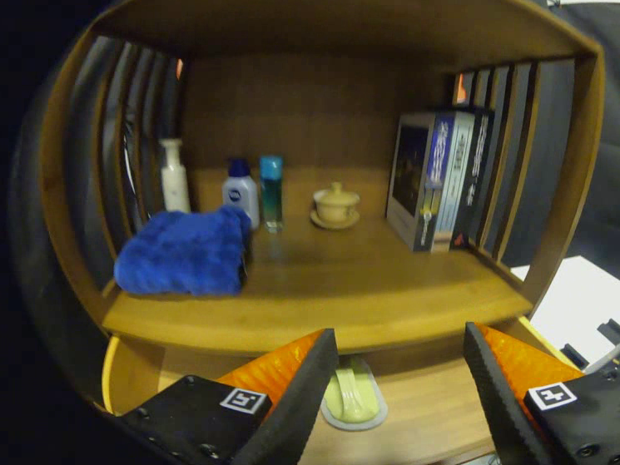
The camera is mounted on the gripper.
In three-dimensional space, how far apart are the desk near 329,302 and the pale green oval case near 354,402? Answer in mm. About 141 mm.
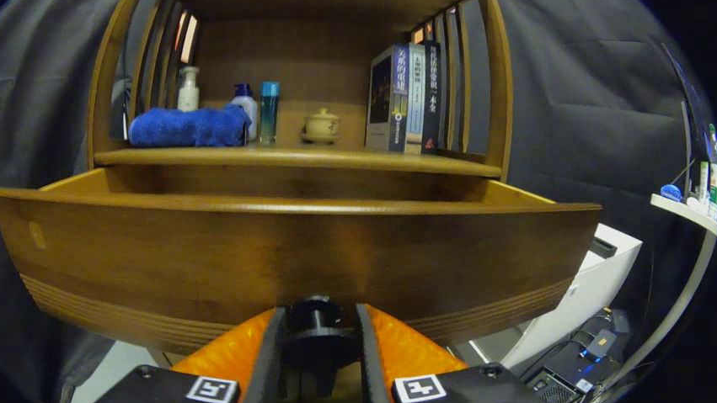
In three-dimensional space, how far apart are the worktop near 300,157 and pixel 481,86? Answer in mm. About 924 mm.
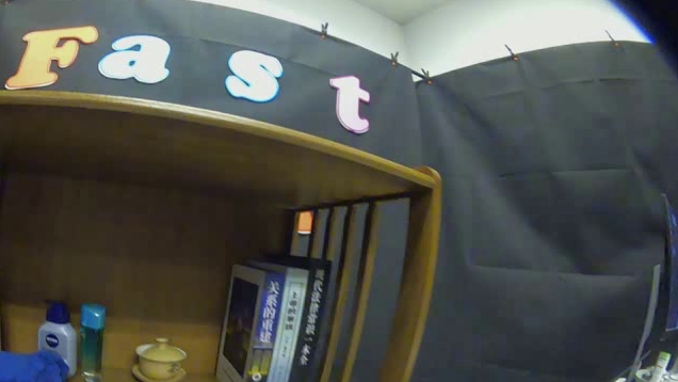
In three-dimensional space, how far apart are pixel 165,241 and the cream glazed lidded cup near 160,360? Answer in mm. About 227 mm.
